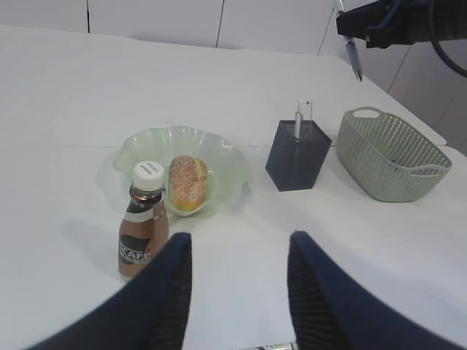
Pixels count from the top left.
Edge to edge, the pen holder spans 9.4 centimeters.
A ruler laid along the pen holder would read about 13.4 centimeters.
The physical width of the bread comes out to 5.7 centimeters.
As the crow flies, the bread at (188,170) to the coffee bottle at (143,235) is 17.0 centimeters.
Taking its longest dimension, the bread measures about 9.0 centimeters.
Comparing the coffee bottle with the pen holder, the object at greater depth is the pen holder.
